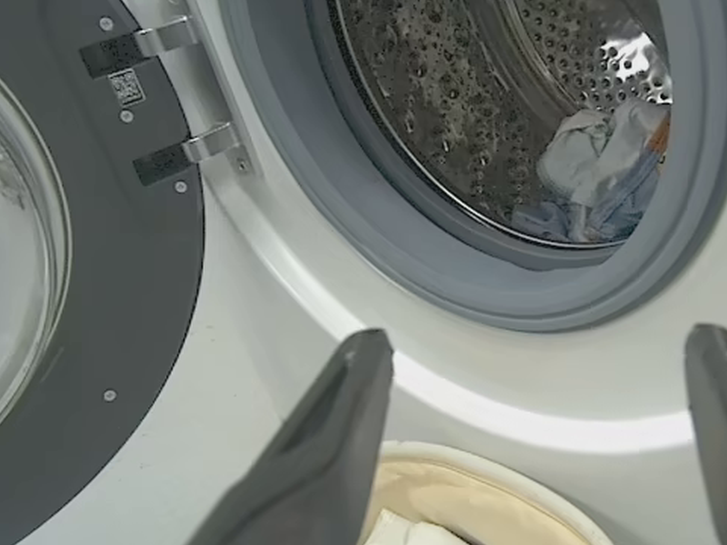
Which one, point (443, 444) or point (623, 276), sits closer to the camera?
point (623, 276)

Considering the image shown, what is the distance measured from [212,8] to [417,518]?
0.36 metres

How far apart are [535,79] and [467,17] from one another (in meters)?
0.09

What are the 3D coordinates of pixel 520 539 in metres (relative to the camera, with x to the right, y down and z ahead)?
(0.098, 0.169, 0.468)

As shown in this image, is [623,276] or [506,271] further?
[506,271]

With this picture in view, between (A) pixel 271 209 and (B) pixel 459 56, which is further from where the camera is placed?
(B) pixel 459 56

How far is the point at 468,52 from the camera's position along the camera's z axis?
68.7 cm

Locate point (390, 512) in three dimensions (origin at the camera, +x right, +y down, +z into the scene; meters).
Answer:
(0.020, 0.168, 0.539)

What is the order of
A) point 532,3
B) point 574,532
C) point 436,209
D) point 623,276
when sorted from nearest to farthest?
point 623,276 → point 574,532 → point 436,209 → point 532,3

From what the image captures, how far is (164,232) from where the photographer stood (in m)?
0.52

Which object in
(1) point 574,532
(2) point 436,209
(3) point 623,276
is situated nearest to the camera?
(3) point 623,276

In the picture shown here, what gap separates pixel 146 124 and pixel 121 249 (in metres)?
0.08

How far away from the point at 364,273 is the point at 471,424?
0.405ft

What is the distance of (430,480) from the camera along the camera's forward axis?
20.48 inches

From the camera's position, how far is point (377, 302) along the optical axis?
0.52 meters

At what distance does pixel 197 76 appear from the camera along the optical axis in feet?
1.61

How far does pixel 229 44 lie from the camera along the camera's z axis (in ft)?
1.53

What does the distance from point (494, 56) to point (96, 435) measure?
0.45 metres

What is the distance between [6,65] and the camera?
0.43 metres

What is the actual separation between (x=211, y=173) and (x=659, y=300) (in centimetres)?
32.6

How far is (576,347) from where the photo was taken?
40.9cm

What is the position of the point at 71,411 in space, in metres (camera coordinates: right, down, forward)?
(-0.170, 0.082, 0.499)

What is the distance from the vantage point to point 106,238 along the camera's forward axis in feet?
1.60
